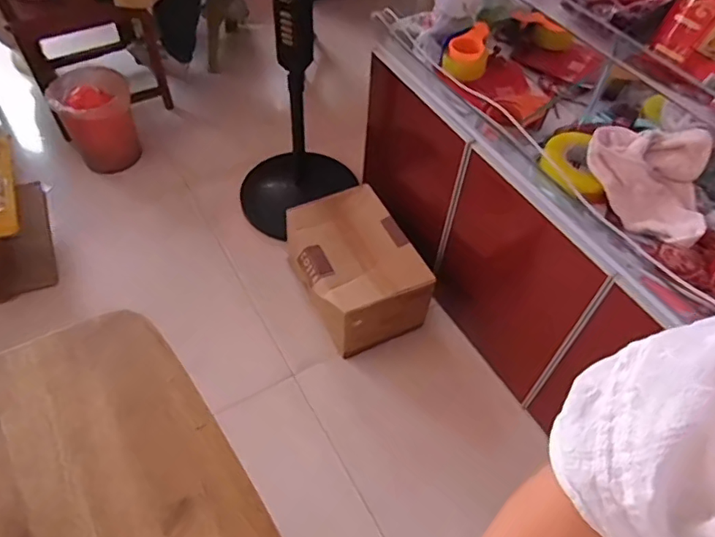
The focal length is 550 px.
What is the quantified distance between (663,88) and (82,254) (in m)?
1.62

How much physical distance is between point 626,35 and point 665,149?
24.6 cm

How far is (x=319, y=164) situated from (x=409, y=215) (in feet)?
1.33

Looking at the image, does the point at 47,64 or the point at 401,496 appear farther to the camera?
the point at 47,64

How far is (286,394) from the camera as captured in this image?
1410 millimetres

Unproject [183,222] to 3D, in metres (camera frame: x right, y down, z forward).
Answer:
(-0.557, -0.149, 1.749)

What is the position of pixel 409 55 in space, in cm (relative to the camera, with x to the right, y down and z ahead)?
(12.2, -49.7, 127.6)

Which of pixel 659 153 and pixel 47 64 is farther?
pixel 47 64

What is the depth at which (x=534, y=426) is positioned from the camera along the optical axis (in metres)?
1.37

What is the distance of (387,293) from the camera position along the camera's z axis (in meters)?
1.35

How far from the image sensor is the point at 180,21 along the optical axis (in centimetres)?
201.1

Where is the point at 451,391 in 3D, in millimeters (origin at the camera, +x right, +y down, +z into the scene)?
(236, 309, 1369)

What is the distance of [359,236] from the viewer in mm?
1475

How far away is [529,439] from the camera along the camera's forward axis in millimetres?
1330

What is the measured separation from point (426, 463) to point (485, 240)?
60.4 cm

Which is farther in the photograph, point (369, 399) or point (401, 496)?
point (369, 399)

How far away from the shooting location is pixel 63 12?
1.67 metres

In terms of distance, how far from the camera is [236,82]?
2101 mm

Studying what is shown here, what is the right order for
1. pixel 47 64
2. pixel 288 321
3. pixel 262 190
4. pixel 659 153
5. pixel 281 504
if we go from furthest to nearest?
pixel 47 64
pixel 262 190
pixel 288 321
pixel 281 504
pixel 659 153

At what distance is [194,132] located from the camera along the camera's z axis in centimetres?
197.1

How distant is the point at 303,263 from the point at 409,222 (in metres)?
0.38

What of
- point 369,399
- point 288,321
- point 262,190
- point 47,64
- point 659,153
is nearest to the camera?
point 659,153

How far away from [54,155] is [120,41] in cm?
56.3
